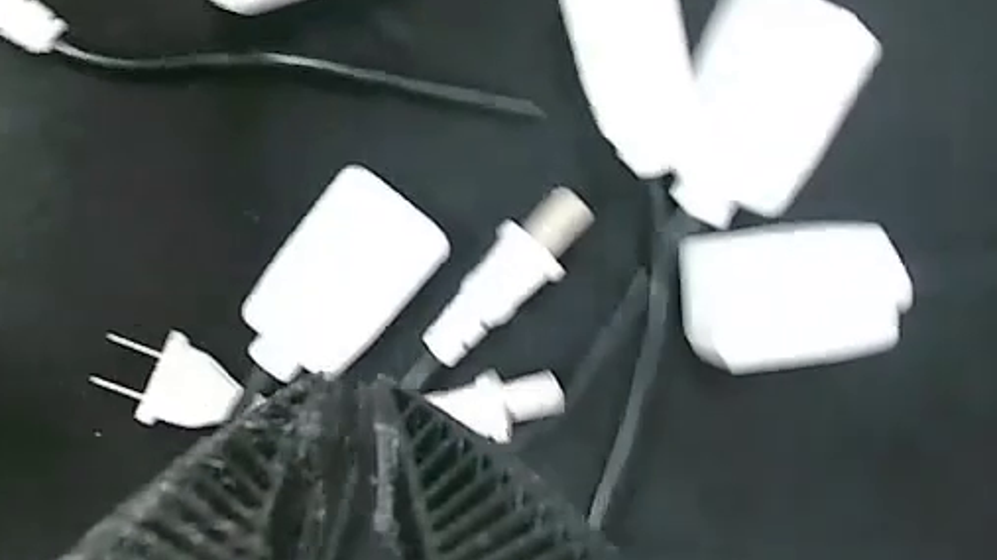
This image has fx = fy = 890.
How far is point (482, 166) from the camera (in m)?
0.235
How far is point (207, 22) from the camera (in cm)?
22.8
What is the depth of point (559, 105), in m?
0.233
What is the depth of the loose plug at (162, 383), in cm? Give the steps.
True size ≈ 2.3 cm
Edges: (136, 417), (192, 346)
Apparent size = √((192 - 136)² + (417 - 346)²) = 90 px
Depth = focal length · true size / apparent size = 890 · 2.3 / 90 = 22.7 cm
